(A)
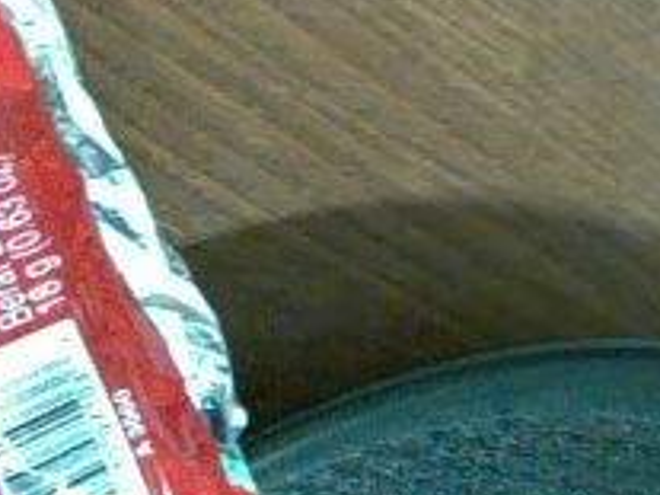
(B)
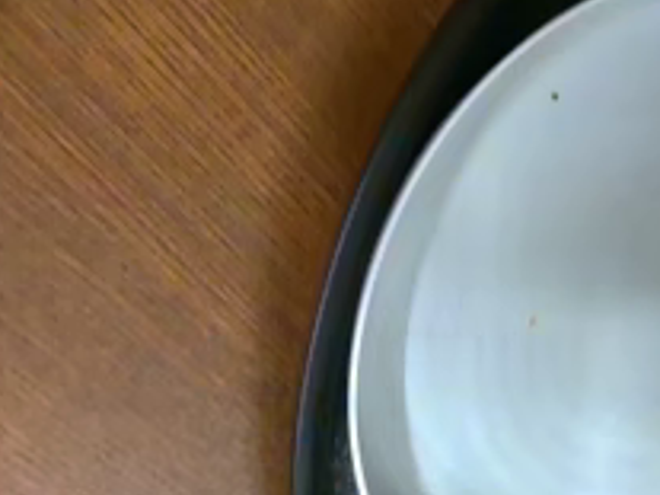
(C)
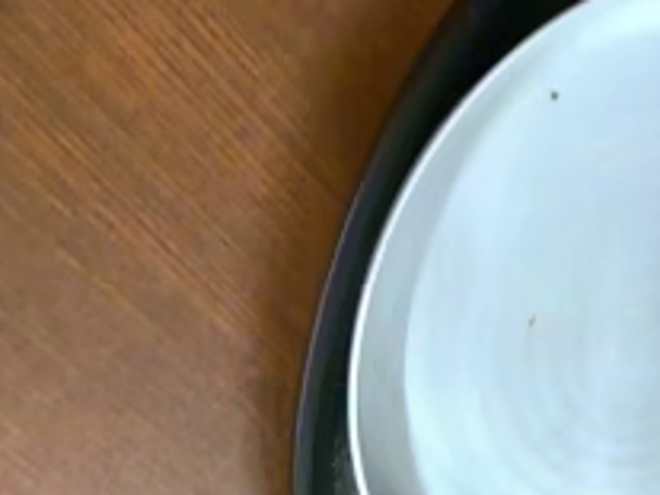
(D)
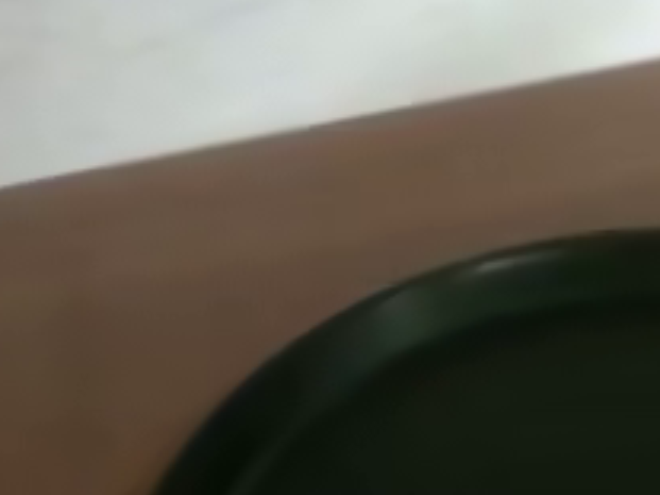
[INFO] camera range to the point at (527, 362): 0.398 m
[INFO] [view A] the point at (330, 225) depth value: 0.193 m
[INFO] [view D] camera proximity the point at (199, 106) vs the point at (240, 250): The point at (240, 250)
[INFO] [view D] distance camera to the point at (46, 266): 0.525 m
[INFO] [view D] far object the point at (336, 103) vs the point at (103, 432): The point at (336, 103)
